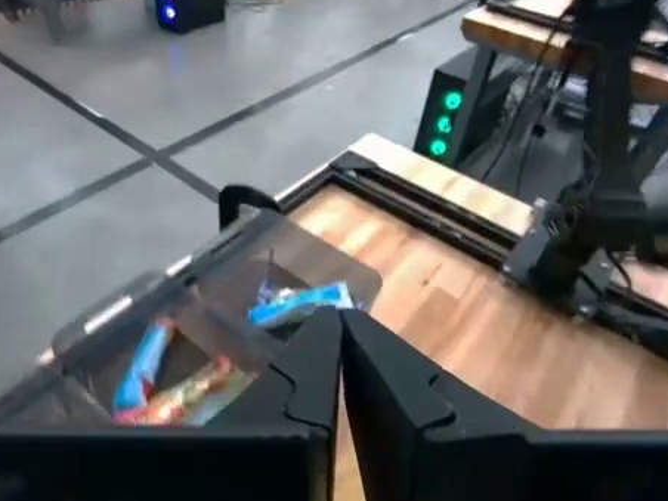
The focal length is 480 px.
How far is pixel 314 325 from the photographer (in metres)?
0.092

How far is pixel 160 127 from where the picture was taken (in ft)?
8.055

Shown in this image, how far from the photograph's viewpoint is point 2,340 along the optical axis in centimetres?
147.6

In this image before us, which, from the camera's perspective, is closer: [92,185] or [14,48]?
[92,185]

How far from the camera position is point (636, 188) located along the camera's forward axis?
0.605 m

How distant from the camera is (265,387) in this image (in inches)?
2.63

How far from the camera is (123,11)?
3575 mm

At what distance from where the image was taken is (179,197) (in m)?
2.087

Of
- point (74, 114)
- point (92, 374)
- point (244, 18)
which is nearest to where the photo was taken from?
point (92, 374)

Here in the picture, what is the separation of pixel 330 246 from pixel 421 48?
11.135ft

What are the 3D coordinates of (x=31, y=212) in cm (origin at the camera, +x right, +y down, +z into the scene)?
(-125.3, -15.9, 189.5)

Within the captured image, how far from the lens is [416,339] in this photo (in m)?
0.622

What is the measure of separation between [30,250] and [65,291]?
27.7 cm

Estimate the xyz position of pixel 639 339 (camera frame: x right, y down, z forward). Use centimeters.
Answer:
(40.0, 11.7, 65.1)

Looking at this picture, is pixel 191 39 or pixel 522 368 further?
pixel 191 39

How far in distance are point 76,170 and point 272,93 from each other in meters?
1.240

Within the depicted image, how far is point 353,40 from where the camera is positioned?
3.581m

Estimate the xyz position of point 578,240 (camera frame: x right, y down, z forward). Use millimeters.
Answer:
(306, -13, 618)

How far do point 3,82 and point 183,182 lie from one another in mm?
1456

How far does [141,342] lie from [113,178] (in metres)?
1.826

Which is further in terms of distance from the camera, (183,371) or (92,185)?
(92,185)

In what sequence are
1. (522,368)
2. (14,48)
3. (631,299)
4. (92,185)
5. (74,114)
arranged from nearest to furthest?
1. (522,368)
2. (631,299)
3. (92,185)
4. (74,114)
5. (14,48)

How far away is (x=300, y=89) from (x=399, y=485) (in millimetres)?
3074
